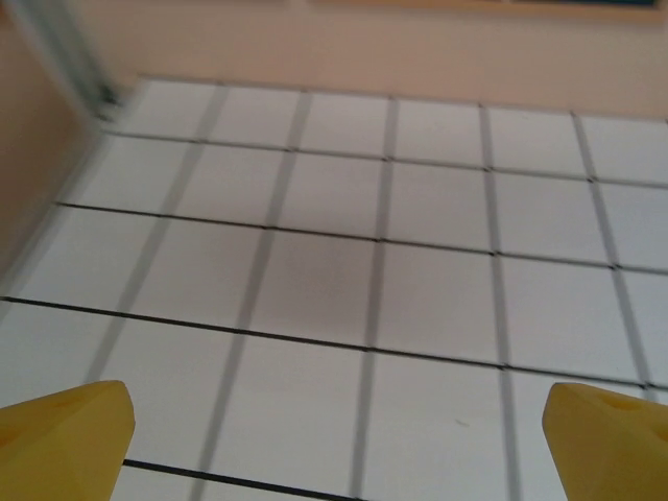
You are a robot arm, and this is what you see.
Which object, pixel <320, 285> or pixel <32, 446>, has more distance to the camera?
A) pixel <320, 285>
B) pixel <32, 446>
A)

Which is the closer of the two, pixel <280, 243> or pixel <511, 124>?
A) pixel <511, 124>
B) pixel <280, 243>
B)

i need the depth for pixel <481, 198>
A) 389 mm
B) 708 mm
A)

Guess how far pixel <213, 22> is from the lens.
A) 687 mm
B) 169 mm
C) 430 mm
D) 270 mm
C)

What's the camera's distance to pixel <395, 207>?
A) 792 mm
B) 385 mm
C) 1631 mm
B)

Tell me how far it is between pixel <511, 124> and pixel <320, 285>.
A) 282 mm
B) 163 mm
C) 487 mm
A)

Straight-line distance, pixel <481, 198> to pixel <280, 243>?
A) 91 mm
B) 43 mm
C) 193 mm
C)

